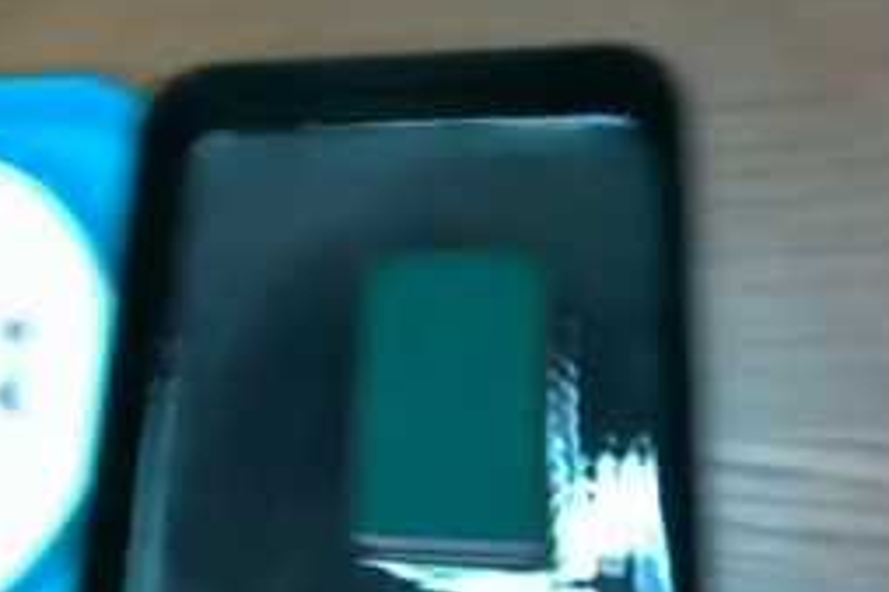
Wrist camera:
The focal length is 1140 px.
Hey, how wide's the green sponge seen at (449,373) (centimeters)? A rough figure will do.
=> 6
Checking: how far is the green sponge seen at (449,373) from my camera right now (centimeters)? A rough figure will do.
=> 35
